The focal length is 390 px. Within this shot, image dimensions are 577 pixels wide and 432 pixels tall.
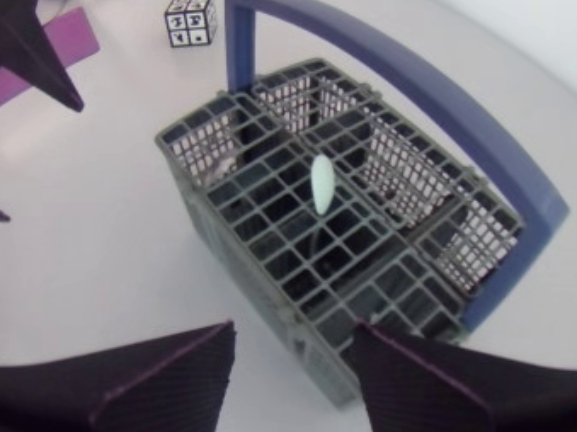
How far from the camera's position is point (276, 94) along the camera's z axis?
0.912 feet

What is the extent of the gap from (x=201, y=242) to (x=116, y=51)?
38.3cm

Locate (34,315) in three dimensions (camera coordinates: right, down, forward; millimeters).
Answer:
(-240, 91, 300)

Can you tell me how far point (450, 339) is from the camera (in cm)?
17.4

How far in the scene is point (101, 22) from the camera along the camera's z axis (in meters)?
0.586

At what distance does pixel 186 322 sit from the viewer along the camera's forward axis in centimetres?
30.1

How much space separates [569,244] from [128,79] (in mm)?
581

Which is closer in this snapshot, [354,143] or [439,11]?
[354,143]

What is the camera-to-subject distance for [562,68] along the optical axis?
1.587ft

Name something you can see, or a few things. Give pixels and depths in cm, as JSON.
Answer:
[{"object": "pale-tipped utensil", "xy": [324, 182], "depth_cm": 19.6}]

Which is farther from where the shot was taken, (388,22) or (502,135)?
(388,22)

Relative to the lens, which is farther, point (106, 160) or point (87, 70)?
point (87, 70)

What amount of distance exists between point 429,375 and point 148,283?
29.2cm

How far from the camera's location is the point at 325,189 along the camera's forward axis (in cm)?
19.8

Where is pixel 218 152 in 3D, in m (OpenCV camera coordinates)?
(-0.046, -0.042, 0.252)

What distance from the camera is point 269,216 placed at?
0.719ft

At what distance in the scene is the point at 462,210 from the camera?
0.216 metres

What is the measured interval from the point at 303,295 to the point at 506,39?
61.9cm
